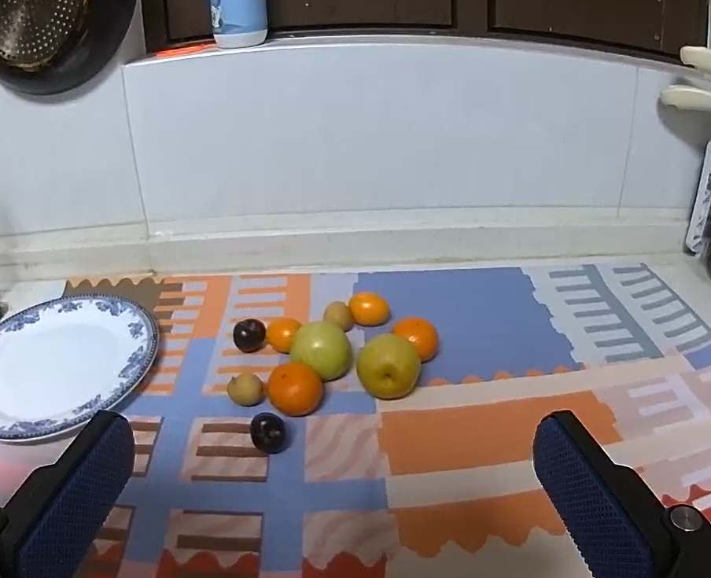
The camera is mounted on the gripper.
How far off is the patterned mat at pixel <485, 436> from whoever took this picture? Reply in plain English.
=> It's roughly 33.5 cm from the lens.
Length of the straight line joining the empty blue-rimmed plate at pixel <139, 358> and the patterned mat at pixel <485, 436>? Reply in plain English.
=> About 29.3 cm, straight-line.
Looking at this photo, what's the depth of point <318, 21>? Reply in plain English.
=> The depth is 49.2 cm.
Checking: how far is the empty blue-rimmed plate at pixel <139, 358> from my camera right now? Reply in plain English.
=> About 39.4 cm from the camera.
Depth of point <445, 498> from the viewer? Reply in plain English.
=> About 29.0 cm.
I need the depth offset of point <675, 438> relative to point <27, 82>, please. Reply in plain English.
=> -9.4 cm, approximately.
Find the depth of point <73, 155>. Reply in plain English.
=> Looks like 48.0 cm.
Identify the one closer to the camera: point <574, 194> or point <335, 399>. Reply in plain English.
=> Point <335, 399> is nearer the lens.
